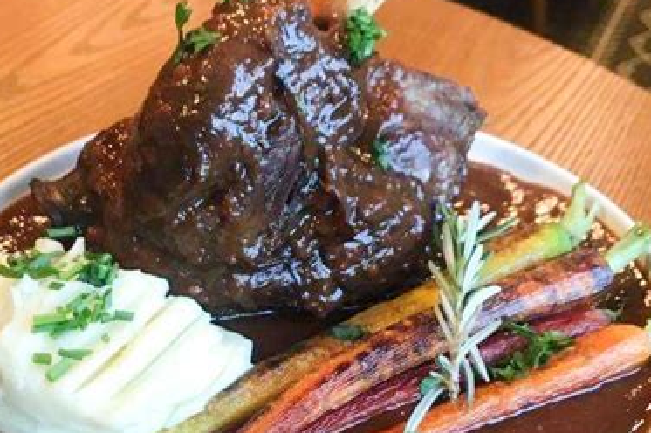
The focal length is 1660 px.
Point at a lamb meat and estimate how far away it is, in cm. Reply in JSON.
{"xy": [274, 164], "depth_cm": 50.6}
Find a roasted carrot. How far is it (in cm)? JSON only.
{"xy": [384, 362], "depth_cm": 49.9}
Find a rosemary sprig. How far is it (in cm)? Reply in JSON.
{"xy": [458, 315], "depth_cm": 48.2}
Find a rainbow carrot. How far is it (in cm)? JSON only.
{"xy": [486, 405], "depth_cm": 48.6}
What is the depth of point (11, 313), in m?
0.477
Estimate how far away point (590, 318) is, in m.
0.519
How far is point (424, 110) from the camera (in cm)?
54.3
